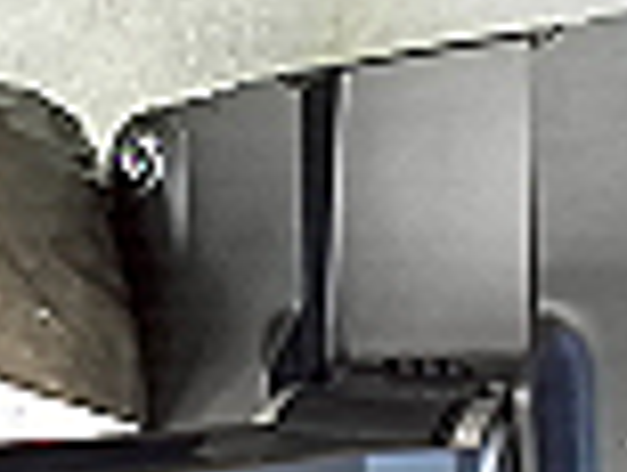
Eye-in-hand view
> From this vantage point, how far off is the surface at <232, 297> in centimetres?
62.6 centimeters
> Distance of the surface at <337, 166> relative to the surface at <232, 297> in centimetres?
13.9 centimeters
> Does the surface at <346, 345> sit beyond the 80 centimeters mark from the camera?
no
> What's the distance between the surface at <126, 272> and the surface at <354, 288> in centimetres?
22.8 centimeters
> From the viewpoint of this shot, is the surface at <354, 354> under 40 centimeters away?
no
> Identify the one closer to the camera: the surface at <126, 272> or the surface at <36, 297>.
the surface at <36, 297>
